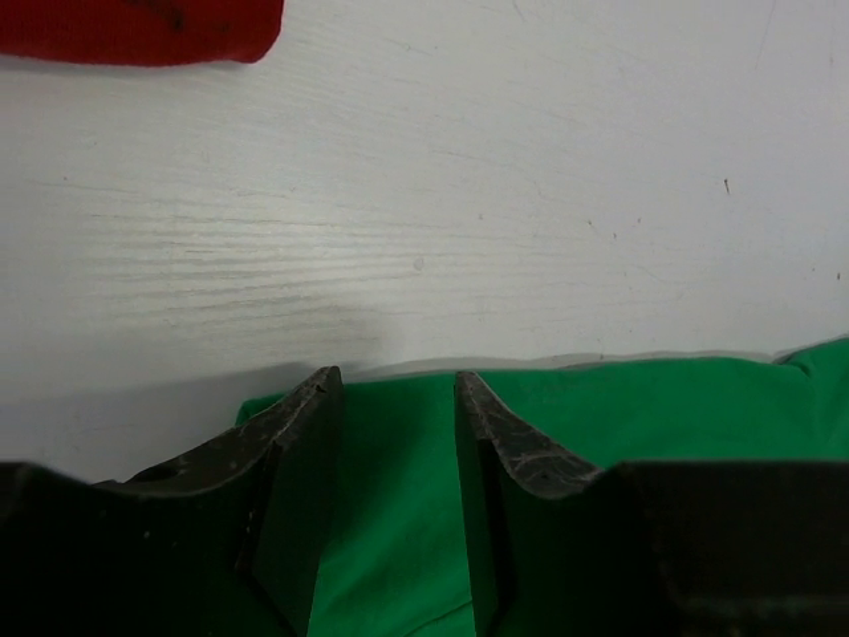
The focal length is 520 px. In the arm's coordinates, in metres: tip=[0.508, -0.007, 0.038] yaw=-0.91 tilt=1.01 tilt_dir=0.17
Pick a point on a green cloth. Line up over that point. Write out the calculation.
Green cloth: at (393, 576)
Spot straight below the gripper: (362, 374)
Offset right in the image ≈ 0.010 m
Offset up in the image ≈ -0.067 m
Image right, in the arm's axes = (cos(yaw), sin(yaw)) = (cos(-0.91), sin(-0.91)) = (0.614, -0.790)
Image up, in the arm's axes = (-sin(yaw), cos(yaw)) = (0.790, 0.614)
Move = offset right × image right + offset up × image up = 0.010 × (0.614, -0.790) + (-0.067) × (0.790, 0.614) = (-0.047, -0.049) m
Target = tip + move = (0.508, -0.007) + (-0.047, -0.049) = (0.461, -0.056) m
Length of the move = √((-0.047)² + (-0.049)²) = 0.068 m
Lined up before the move (within 0.02 m)? 0.068 ≥ 0.02, so no
